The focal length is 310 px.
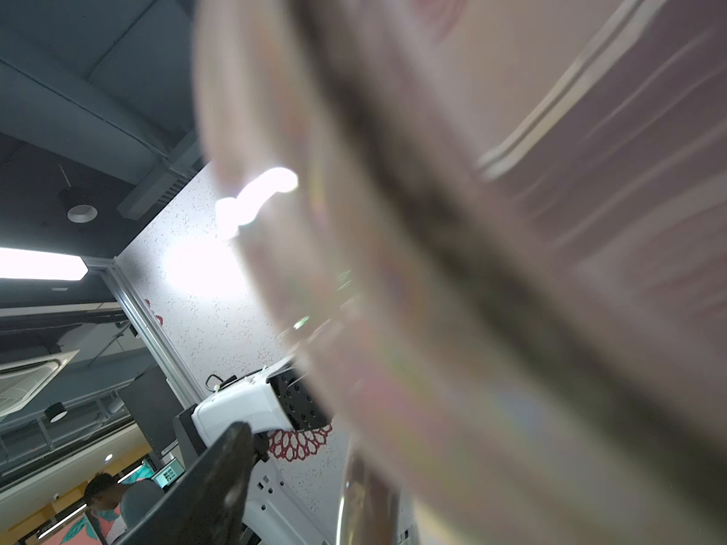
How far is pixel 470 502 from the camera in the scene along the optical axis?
0.275 feet

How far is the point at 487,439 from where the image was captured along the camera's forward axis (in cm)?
23.1

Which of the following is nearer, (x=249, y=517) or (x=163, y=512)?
(x=163, y=512)

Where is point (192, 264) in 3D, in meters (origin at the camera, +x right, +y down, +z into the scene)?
(-0.430, -0.019, 0.748)

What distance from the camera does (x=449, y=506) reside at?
0.222m

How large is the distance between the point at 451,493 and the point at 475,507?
170 mm

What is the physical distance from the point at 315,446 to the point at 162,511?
0.729 m

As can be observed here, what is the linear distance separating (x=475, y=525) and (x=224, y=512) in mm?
64

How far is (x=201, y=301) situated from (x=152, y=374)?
260mm

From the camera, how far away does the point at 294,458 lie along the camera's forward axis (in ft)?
2.334

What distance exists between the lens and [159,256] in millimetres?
759

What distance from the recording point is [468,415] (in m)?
0.236

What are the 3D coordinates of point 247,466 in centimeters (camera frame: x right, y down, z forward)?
(-3.4, 5.3, 8.9)

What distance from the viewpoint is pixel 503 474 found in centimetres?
22.7

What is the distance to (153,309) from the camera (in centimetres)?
75.4
